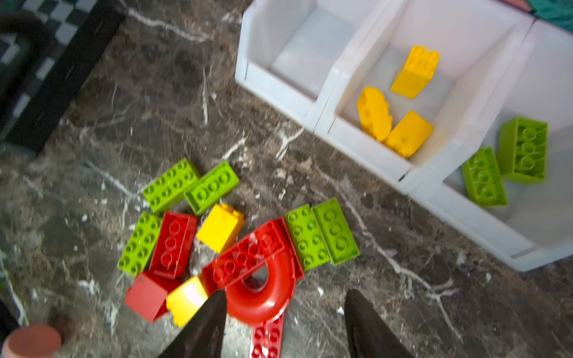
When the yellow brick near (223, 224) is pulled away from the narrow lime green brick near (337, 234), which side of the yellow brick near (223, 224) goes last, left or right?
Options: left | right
right

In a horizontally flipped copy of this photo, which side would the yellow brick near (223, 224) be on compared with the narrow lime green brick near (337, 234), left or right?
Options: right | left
right

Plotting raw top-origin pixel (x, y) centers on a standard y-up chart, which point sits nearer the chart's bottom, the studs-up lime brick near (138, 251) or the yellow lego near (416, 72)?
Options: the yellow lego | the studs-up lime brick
the yellow lego

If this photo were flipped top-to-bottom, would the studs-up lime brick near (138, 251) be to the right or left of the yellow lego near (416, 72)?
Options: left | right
left

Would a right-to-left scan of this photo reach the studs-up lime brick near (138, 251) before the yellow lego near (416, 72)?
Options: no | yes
no

